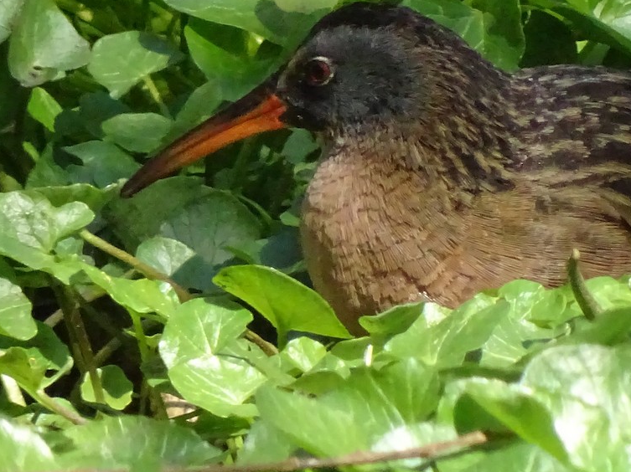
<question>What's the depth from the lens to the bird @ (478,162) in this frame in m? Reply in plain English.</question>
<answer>Looks like 0.451 meters.</answer>
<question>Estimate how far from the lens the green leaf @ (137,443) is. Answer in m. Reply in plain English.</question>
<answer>It's 0.322 meters away.</answer>
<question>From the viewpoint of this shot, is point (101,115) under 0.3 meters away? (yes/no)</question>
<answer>No.</answer>
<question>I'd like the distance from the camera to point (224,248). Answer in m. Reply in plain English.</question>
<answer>Looks like 0.439 meters.</answer>
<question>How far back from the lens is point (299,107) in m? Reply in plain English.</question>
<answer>0.465 meters from the camera.</answer>
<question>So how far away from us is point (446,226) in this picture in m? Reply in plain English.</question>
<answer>0.440 meters or so.</answer>
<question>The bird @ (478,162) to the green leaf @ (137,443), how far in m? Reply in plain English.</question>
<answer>About 0.151 meters apart.</answer>
